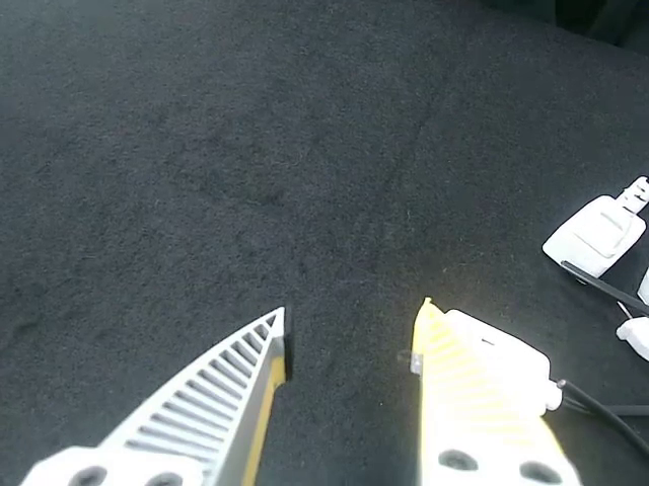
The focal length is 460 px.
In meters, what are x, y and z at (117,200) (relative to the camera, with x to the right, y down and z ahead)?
(-0.103, -0.019, 0.244)

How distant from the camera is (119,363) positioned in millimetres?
198

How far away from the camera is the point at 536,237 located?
0.830 ft

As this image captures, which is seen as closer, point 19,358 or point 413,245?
point 19,358

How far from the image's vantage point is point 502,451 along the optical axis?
7.8 cm

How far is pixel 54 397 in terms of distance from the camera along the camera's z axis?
18.8cm

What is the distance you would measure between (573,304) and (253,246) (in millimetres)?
163

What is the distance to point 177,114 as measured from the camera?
11.10 inches

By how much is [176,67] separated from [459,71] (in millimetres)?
195

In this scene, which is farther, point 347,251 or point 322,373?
point 347,251

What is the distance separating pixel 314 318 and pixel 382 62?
0.664 ft

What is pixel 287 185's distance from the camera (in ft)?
0.848

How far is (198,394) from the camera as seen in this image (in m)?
0.090

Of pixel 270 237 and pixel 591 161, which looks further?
pixel 591 161

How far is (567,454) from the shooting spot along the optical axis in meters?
0.192

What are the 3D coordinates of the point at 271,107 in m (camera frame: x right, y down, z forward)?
(-0.027, -0.082, 0.292)

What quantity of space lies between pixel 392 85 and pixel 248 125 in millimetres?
104

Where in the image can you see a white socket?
(598, 233)
